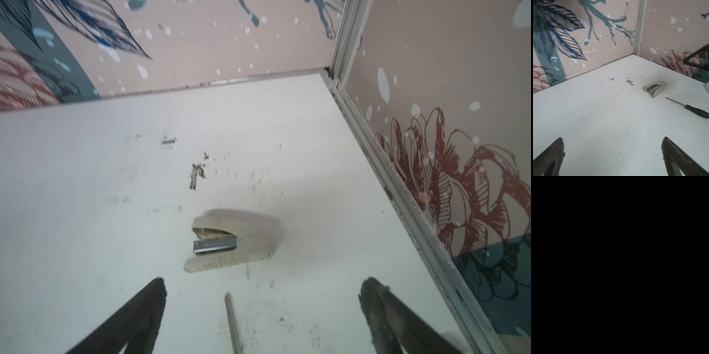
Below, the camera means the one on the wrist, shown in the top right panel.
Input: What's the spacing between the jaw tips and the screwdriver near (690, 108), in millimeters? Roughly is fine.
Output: Approx. 405 millimetres.
